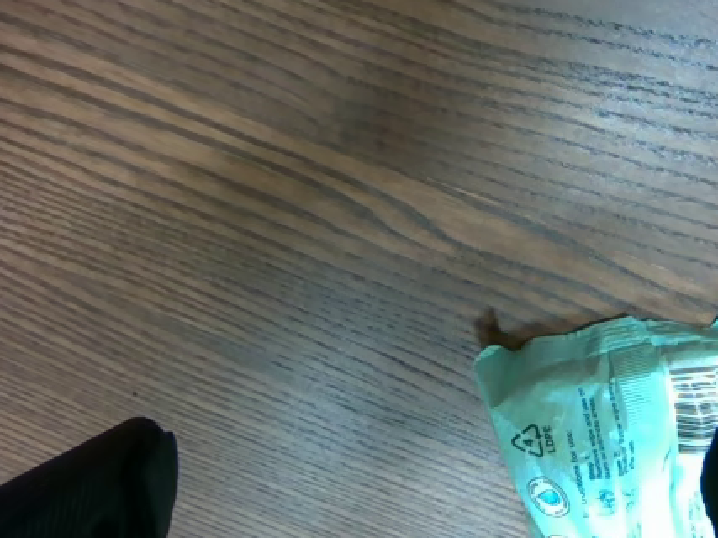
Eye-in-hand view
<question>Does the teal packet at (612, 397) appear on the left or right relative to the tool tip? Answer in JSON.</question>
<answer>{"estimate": "right"}</answer>
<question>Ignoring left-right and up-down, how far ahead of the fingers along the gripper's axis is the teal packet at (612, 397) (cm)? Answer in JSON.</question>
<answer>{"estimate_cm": 4.4}</answer>
